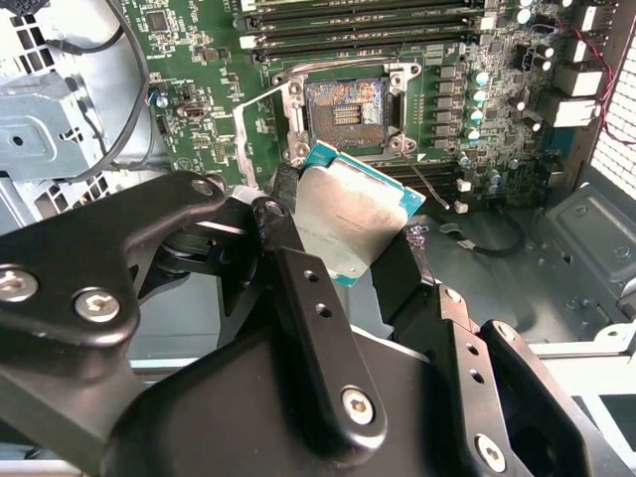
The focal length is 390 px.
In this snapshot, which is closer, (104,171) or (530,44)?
(530,44)

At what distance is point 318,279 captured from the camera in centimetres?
8.9

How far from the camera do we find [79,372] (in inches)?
2.29

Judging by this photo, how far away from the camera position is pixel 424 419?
0.074 m

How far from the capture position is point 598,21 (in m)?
0.236

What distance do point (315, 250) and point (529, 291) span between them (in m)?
0.178

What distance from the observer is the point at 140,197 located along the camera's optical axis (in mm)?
90

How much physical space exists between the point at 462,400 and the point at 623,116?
0.246 metres

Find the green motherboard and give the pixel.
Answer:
(199,129)

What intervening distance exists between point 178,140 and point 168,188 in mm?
228

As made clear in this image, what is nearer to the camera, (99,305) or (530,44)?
(99,305)

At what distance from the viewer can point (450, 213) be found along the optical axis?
33.3 cm

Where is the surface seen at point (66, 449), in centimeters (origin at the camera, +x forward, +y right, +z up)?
(5.6, -3.6, -3.1)

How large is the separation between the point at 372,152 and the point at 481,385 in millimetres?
243

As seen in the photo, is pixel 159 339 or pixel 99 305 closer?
pixel 99 305

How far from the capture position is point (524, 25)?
0.827 ft

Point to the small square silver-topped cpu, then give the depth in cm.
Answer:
[343,225], 14.5 cm

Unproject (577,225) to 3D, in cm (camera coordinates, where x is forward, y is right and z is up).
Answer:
(25.3, 17.0, 0.7)

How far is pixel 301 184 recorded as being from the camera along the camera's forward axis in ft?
0.452
